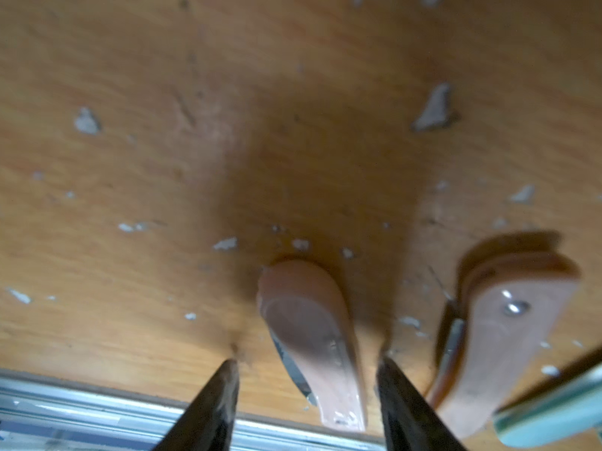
From where the picture was taken, pixel (130, 392) is about 12.6 cm away.
In this image, the depth of pixel (291, 423) is roughly 14.4 cm.
The camera sees pixel (160, 385) at a depth of 12.0 cm.
The camera is separated from pixel (303, 414) by 13.4 cm.
